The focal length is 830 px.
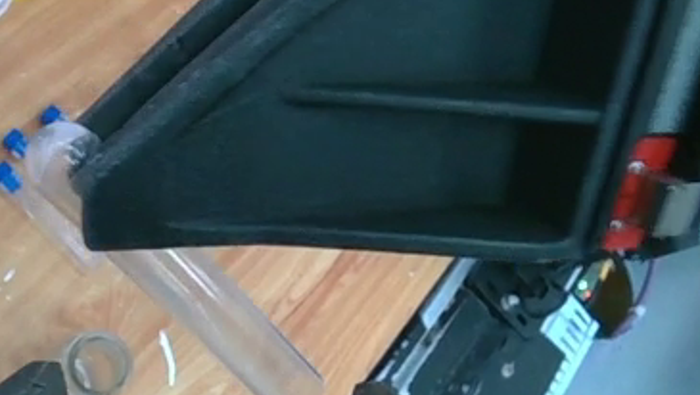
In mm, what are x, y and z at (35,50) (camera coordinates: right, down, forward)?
(-197, -93, 505)

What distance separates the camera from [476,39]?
0.14 metres

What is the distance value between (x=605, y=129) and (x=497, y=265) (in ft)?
1.73

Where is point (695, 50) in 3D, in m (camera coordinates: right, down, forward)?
(0.051, -0.022, 0.138)

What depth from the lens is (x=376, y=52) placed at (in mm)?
129

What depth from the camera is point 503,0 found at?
0.444ft

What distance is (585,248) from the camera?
0.470 ft

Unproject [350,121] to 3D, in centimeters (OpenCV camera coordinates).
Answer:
(-0.1, -1.1, 13.1)

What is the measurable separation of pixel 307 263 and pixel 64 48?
0.700 ft

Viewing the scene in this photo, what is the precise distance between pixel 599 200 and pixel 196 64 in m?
0.07

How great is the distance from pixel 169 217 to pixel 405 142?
4.0cm

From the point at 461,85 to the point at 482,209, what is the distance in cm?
2.2

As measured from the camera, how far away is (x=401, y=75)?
0.13 m

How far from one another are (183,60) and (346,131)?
1.11 inches

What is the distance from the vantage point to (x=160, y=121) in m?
0.12

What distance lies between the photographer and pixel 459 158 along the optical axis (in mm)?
143

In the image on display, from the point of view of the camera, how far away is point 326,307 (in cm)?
56.5

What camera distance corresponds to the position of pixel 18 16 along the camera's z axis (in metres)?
0.51
